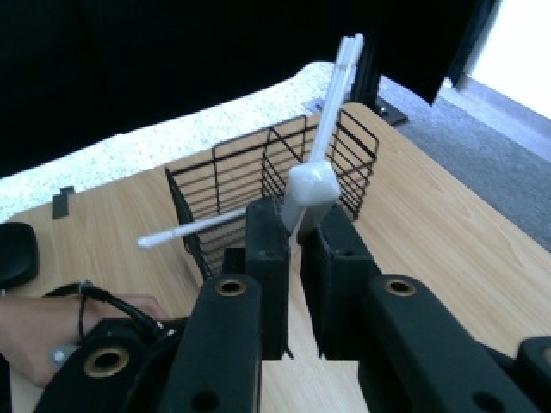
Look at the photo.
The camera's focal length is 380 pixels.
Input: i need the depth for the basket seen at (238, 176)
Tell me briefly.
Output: It's roughly 0.55 metres from the lens.
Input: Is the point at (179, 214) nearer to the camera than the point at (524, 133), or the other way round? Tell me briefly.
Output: The point at (179, 214) is nearer.
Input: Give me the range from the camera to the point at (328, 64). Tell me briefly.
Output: Estimated at 2.03 metres.
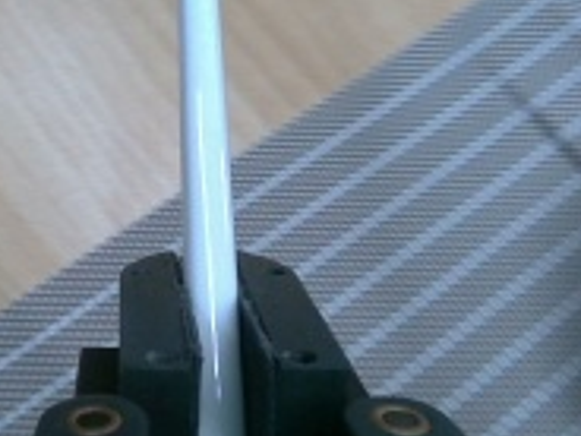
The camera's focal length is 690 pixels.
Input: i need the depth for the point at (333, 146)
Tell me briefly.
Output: It's roughly 0.21 metres from the lens.
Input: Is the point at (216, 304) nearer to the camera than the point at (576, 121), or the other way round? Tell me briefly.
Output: The point at (216, 304) is nearer.
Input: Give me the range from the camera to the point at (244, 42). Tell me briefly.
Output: Estimated at 0.22 metres.
